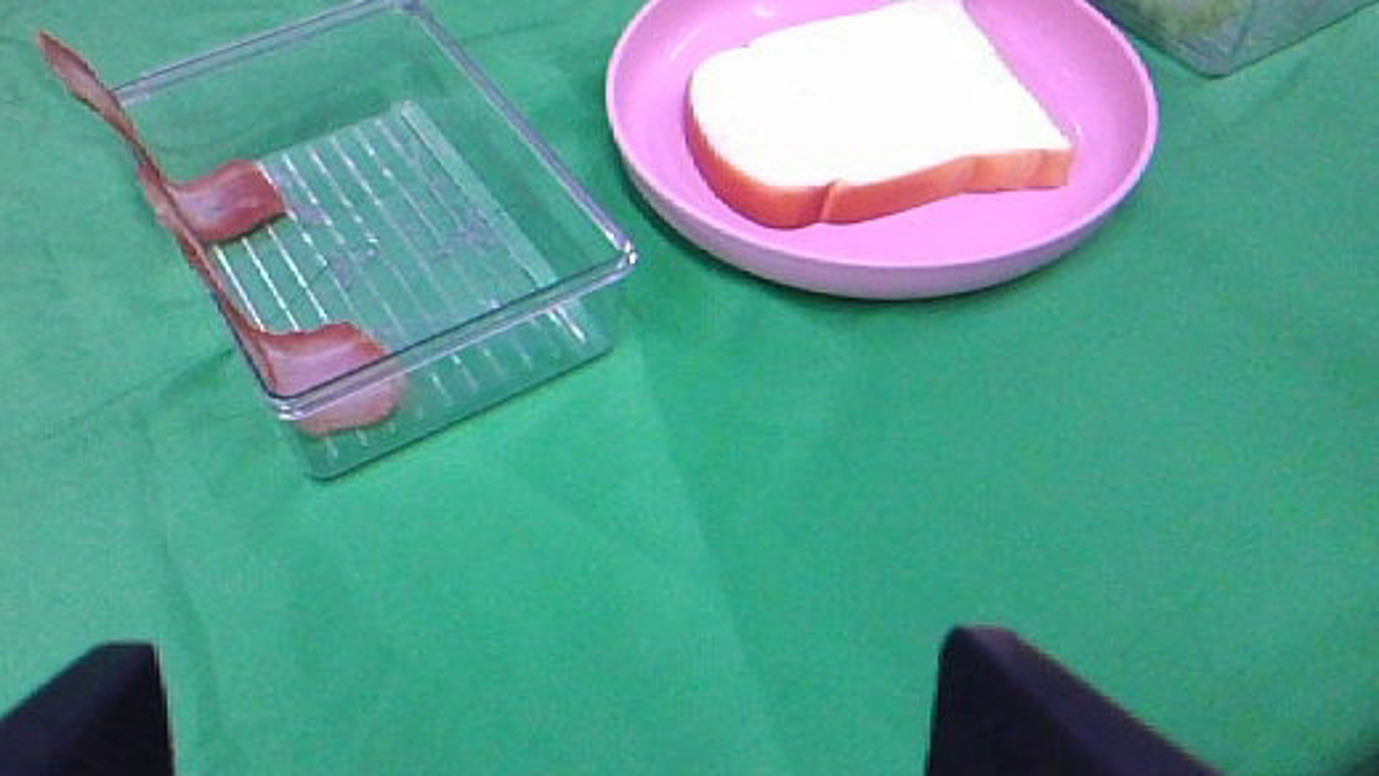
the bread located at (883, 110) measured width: 13.2 centimeters
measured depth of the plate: 49.7 centimeters
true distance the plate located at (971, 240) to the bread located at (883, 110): 6.3 centimeters
